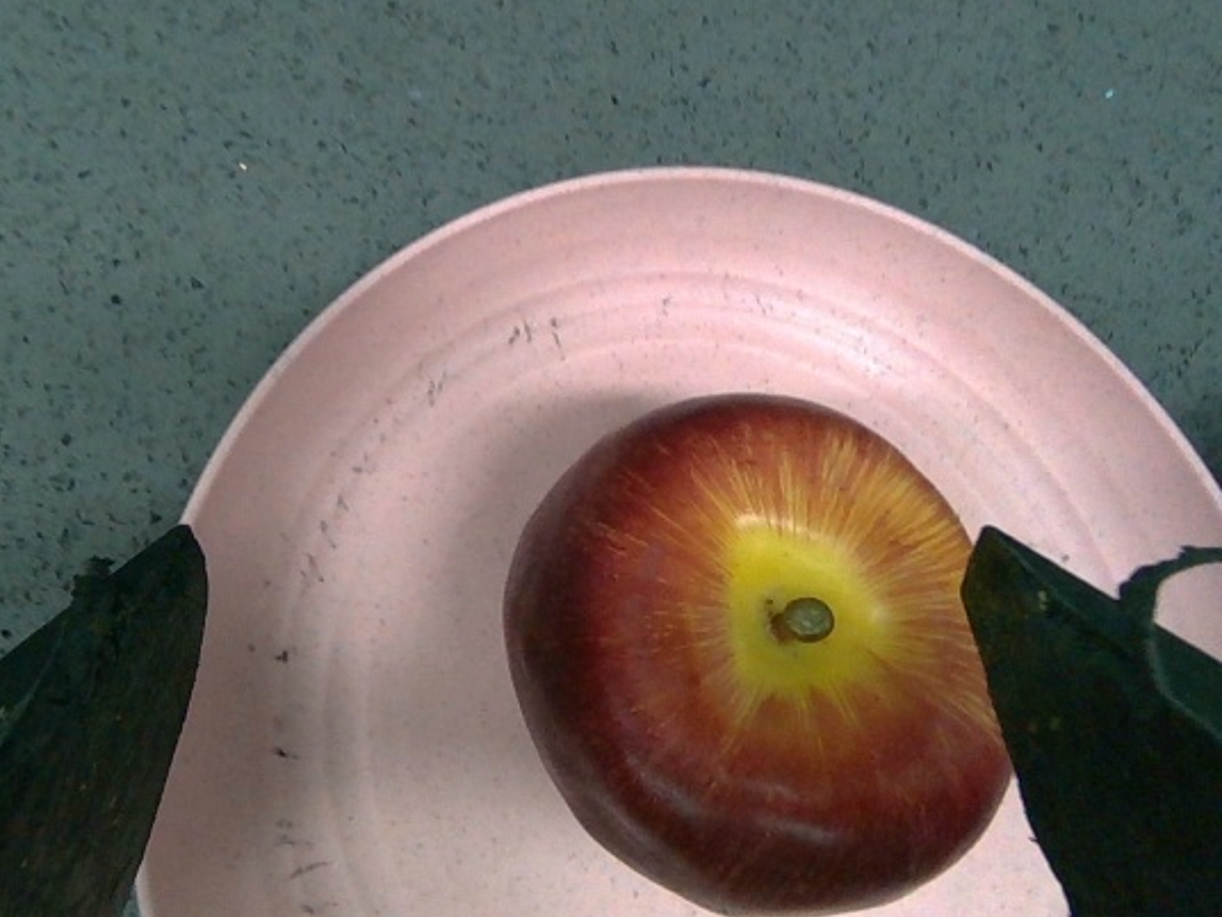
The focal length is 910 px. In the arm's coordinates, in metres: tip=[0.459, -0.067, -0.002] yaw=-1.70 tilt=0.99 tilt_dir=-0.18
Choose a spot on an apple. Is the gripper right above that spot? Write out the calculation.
Apple: at (744, 655)
Going straight down, the gripper lands at: (540, 622)
Offset right in the picture ≈ 0.026 m
Offset up in the picture ≈ -0.006 m
Picture right, in the arm's axes = (cos(yaw), sin(yaw)) = (cos(-1.70), sin(-1.70)) = (-0.129, -0.992)
Picture up, in the arm's axes = (-sin(yaw), cos(yaw)) = (0.992, -0.129)
Move = offset right × picture right + offset up × picture up = 0.026 × (-0.129, -0.992) + (-0.006) × (0.992, -0.129) = (-0.009, -0.025) m
New position = tip + move = (0.459, -0.067) + (-0.009, -0.025) = (0.450, -0.092) m
Length of the move = √((-0.009)² + (-0.025)²) = 0.027 m
Lined up (within 0.02 m)? 0.027 ≥ 0.02, so no
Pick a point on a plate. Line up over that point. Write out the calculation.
Plate: at (359, 785)
Going straight down, the gripper lands at: (540, 622)
Offset right in the picture ≈ -0.027 m
Offset up in the picture ≈ -0.020 m
Picture right, in the arm's axes = (cos(yaw), sin(yaw)) = (cos(-1.70), sin(-1.70)) = (-0.129, -0.992)
Picture up, in the arm's axes = (-sin(yaw), cos(yaw)) = (0.992, -0.129)
Move = offset right × picture right + offset up × picture up = -0.027 × (-0.129, -0.992) + (-0.020) × (0.992, -0.129) = (-0.016, 0.029) m
New position = tip + move = (0.459, -0.067) + (-0.016, 0.029) = (0.443, -0.038) m
Length of the move = √((-0.016)² + 0.029²) = 0.033 m
Lined up to begin with (within 0.02 m)? 0.033 ≥ 0.02, so no
